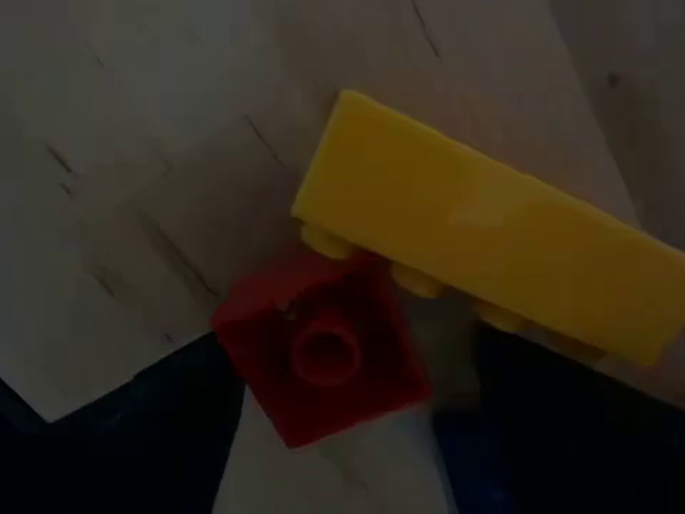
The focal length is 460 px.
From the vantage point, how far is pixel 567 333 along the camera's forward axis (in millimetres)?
73

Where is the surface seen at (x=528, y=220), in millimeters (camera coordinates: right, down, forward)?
(26, -5, 66)

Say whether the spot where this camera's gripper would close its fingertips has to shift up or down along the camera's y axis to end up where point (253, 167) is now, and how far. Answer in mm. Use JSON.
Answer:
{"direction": "up", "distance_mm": 37}

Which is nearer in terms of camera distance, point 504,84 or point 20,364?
point 504,84

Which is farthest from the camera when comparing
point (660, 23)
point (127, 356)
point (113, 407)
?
point (127, 356)

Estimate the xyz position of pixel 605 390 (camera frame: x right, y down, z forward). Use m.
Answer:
(0.040, 0.020, 0.072)

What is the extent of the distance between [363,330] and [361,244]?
0.080ft

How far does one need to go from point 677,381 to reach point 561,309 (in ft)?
0.21

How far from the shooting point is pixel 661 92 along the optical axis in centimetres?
8.9

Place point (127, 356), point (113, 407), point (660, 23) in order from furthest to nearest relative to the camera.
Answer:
point (127, 356) > point (660, 23) > point (113, 407)

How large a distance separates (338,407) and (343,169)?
0.05 metres

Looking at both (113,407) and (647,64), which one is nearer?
(113,407)

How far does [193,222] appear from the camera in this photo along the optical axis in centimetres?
9.7

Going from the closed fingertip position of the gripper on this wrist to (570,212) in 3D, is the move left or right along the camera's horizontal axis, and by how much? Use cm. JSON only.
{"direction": "right", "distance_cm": 2.6}

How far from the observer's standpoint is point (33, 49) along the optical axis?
0.278 ft

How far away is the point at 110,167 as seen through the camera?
0.09 meters

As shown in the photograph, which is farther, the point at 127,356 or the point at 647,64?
the point at 127,356

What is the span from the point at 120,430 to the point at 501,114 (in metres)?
0.08

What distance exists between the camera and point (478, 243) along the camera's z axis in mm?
68

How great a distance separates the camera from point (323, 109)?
90 mm

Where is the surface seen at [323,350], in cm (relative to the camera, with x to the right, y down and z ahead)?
(-0.4, 1.8, 8.7)

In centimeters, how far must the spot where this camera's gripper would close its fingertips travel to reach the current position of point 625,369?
6.1

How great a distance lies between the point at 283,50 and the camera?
0.09m

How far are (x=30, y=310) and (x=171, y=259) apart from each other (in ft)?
0.12

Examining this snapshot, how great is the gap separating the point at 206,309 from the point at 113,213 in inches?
1.13

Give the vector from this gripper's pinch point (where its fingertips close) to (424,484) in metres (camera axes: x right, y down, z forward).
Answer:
(0.016, 0.042, 0.014)

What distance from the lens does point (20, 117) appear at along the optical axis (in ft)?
0.29
